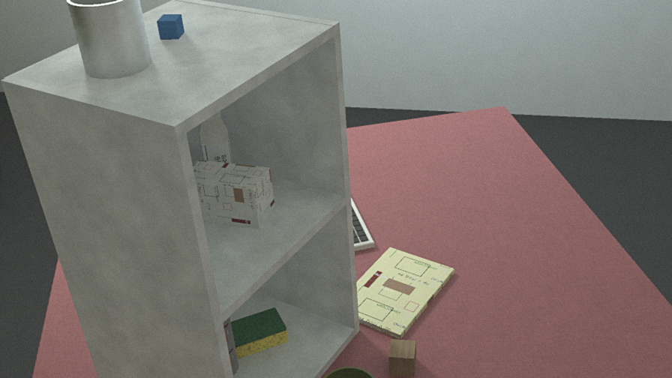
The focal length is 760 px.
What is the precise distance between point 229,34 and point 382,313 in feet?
1.974

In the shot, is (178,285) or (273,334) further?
(273,334)

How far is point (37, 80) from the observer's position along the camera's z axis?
37.77 inches

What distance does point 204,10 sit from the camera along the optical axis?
3.757 ft

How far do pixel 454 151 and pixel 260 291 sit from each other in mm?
682

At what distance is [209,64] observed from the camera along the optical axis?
96.8 centimetres

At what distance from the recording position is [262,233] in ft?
3.722

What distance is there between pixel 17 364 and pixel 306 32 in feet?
6.442

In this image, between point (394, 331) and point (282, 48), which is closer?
point (282, 48)

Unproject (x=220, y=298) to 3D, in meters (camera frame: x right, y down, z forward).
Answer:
(-0.153, 0.146, 1.015)

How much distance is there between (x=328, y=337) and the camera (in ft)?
4.406

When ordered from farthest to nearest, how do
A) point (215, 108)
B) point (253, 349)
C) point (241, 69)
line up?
point (253, 349), point (241, 69), point (215, 108)

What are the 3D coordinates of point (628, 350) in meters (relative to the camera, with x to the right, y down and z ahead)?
(0.493, 0.273, 1.290)

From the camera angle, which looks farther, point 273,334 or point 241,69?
point 273,334

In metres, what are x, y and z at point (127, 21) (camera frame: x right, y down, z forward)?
(-0.252, -0.202, 0.923)

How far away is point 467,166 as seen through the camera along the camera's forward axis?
1823 millimetres

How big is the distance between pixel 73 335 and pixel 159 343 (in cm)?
40.8

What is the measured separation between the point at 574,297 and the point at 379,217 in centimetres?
45.1

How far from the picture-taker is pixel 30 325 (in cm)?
268.7

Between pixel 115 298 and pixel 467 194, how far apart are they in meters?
0.893

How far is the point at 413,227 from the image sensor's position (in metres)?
1.629

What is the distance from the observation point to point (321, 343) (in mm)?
1332

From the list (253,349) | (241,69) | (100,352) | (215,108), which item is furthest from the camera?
(253,349)
